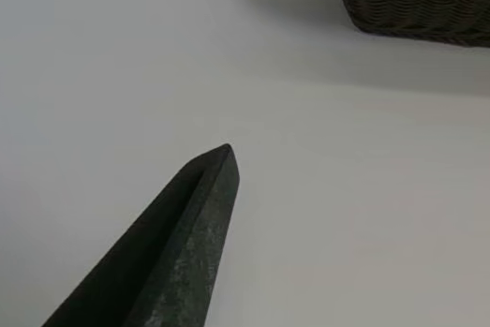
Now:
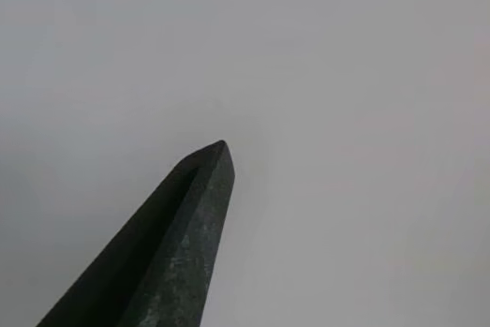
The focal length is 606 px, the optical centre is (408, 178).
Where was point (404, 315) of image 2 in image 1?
out of view
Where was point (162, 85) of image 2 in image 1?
[278, 281]
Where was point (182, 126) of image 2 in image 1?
[288, 314]
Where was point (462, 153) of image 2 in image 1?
out of view
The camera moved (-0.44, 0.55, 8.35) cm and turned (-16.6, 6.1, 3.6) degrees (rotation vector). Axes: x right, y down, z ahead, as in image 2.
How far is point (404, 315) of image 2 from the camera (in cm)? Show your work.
Match in image 1: out of view, so can't triangulate
Estimated depth ≈ 28.4 cm
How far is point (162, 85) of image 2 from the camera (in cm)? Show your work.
Match in image 1: (278, 281)
Lens distortion: small
Corrected for the turn = (278, 281) rotated by (16.6, -6.1, -3.6) degrees = (211, 115)
Disparity in x = 211 - 162 = 49 px
Pixels from centre = 211 - 408 = -197 px
Depth = (focal length · move right - pixels from centre · move ahead) / disparity = (606 · (-0.44) - (-197) · 8.35) / 49 = (-266.64 - (-1644.95)) / 49 = 1378.31 / 49 = 28.1 cm
